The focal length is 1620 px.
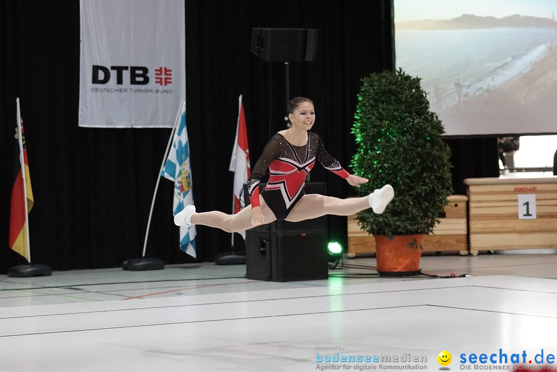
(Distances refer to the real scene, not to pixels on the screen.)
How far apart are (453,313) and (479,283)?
3.31 metres

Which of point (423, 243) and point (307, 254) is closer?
point (307, 254)

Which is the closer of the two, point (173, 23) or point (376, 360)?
point (376, 360)

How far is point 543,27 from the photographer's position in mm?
19281

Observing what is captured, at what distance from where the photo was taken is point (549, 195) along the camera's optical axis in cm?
1877

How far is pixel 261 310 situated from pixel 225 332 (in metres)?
1.66

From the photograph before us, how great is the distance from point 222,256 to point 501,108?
3.82 m

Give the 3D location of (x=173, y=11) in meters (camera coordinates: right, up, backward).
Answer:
(-1.15, 1.90, -17.62)

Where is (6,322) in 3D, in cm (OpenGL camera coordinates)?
(-170, -86, -1016)

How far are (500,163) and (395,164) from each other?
6503mm

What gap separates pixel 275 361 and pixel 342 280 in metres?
6.98

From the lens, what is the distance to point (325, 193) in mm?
14508

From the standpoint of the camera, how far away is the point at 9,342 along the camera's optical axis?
8.72 meters

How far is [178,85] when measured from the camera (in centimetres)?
1769

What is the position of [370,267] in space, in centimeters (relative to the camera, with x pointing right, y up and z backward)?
(95, -84, -1672)

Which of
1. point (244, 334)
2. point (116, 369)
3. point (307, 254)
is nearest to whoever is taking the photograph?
point (116, 369)

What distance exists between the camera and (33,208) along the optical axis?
54.9ft

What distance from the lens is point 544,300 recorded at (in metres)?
11.2

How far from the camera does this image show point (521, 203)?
1862 centimetres

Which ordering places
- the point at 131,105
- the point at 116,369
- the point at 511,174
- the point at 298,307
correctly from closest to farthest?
the point at 116,369
the point at 298,307
the point at 131,105
the point at 511,174

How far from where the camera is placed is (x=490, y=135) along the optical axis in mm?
18984

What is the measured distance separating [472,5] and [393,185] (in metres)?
5.18

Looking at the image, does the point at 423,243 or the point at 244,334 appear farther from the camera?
the point at 423,243
